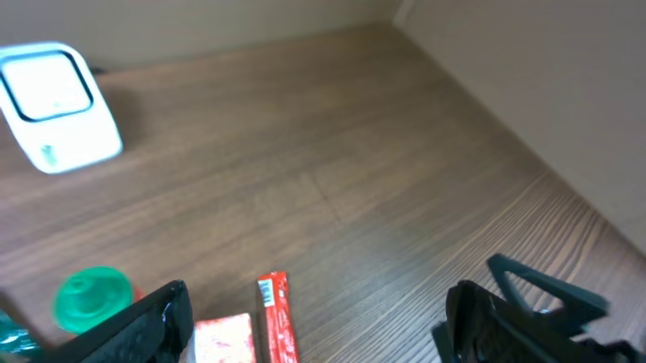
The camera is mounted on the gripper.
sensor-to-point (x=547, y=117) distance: 25.4 inches.
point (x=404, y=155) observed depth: 22.5 inches.
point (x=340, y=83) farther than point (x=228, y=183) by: 7.4 inches.
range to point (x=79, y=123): 14.5 inches.
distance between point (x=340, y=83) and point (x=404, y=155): 7.6 inches.
